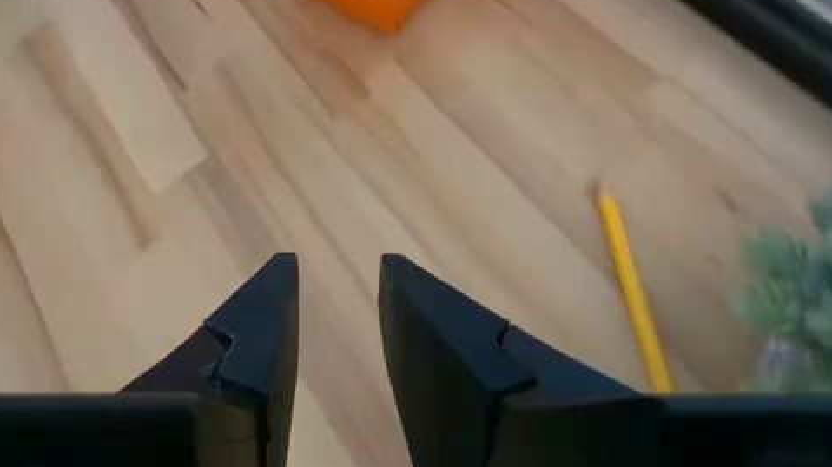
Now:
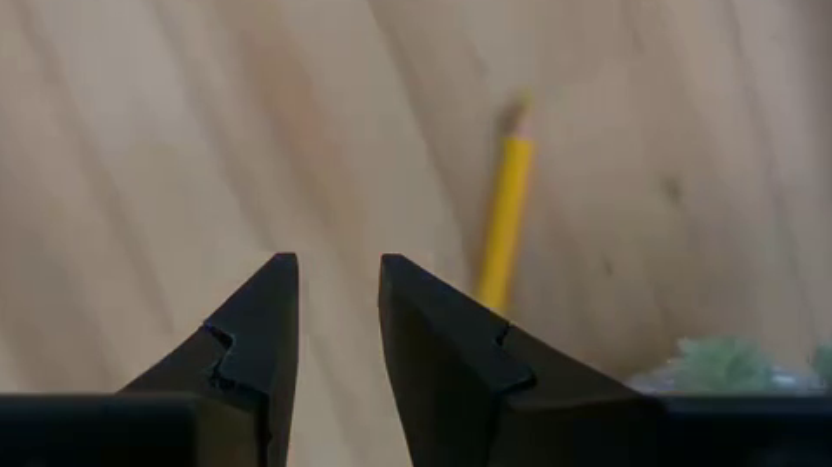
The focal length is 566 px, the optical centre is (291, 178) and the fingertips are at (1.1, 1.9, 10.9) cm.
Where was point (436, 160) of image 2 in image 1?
[556, 223]
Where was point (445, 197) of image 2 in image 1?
[573, 244]
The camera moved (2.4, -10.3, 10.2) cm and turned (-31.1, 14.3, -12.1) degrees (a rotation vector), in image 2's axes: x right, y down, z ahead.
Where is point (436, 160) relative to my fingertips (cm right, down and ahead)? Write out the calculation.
Same point in image 1: (556, 223)
Lens distortion: small
Corrected for the turn = (556, 223) rotated by (31.1, -14.3, 12.1) degrees = (430, -51)
Disparity in y = -51 - 160 = -211 px
Pixels from centre = -51 - 178 = -229 px
Depth = (focal length * move down - pixels from centre * move ahead) / disparity = (566 * (-10.3) - (-229) * 10.2) / (-211) = (-5829.8 - (-2335.8)) / (-211) = -3494 / (-211) = 16.6 cm
Right of the camera = (x - centre x) * depth / focal length = (436 - 291) * 16.6 / 566 = 4.3 cm
Down from the camera = (y - centre y) * depth / focal length = (160 - 178) * 16.6 / 566 = -0.5 cm
Offset = (right, down, depth) - fingertips = (4.3, -0.5, 16.6) - (1.1, 1.9, 10.9) = (3.2, -2.4, 5.7) cm
If I closed now, would that point be between the fingertips? no
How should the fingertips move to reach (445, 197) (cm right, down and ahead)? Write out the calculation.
Same point in image 1: (573, 244)
Lens distortion: small
Corrected for the turn = (573, 244) rotated by (31.1, -14.3, 12.1) degrees = (436, -26)
Disparity in y = -26 - 197 = -223 px
Pixels from centre = -26 - 178 = -204 px
Depth = (focal length * move down - pixels from centre * move ahead) / disparity = (566 * (-10.3) - (-204) * 10.2) / (-223) = (-5829.8 - (-2080.8)) / (-223) = -3749 / (-223) = 16.8 cm
Right of the camera = (x - centre x) * depth / focal length = (445 - 291) * 16.8 / 566 = 4.6 cm
Down from the camera = (y - centre y) * depth / focal length = (197 - 178) * 16.8 / 566 = 0.6 cm
Offset = (right, down, depth) - fingertips = (4.6, 0.6, 16.8) - (1.1, 1.9, 10.9) = (3.5, -1.3, 5.9) cm
If I closed now, would that point be between the fingertips? no
